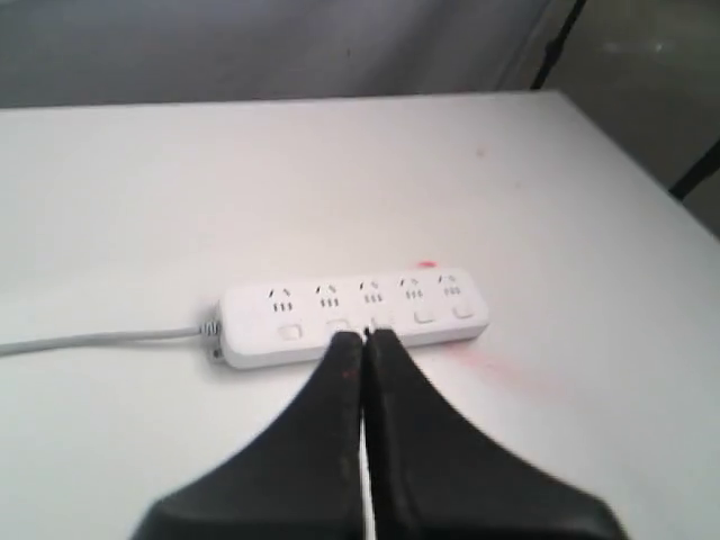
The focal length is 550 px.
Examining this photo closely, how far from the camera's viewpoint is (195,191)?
1.794ft

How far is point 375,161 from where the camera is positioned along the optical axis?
0.659 metres

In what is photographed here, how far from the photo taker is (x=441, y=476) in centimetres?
6.3

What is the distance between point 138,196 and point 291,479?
20.02 inches

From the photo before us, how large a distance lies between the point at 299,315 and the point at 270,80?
22.90 inches

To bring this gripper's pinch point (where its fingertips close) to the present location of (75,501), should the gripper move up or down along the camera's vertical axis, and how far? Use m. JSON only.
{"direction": "down", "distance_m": 0.129}

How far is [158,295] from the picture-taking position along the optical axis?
46.0 cm

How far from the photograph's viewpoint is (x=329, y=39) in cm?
91.0

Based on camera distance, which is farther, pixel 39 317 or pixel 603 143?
pixel 603 143

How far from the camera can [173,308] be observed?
1.497 feet

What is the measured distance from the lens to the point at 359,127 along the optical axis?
2.281 ft

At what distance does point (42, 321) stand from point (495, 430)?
1.210ft

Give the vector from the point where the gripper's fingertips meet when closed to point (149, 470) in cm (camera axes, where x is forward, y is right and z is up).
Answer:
(25.4, -14.2, -11.9)

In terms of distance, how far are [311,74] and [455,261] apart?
515 millimetres

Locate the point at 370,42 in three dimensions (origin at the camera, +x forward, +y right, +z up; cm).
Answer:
(95.8, 2.1, 35.0)

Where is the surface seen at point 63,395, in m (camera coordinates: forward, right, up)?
(0.390, -0.205, -0.105)

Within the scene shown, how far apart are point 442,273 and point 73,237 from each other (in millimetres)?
330

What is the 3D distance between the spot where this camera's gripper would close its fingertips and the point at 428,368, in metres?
0.381

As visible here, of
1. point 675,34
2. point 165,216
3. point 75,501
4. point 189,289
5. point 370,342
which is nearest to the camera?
point 370,342

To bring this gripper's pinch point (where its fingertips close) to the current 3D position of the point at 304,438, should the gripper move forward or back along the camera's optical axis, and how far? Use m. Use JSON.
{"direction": "back", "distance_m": 0.045}

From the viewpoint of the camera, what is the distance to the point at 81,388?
396 millimetres

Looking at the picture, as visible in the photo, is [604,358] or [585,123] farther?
[585,123]

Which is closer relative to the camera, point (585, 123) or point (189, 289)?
point (189, 289)

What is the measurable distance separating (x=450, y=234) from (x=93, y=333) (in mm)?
365

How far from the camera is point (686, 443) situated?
0.515 m

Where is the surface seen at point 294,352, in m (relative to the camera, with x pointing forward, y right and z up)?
(0.434, -0.050, -0.084)

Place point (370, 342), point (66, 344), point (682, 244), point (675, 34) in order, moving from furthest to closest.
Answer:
point (675, 34)
point (682, 244)
point (66, 344)
point (370, 342)
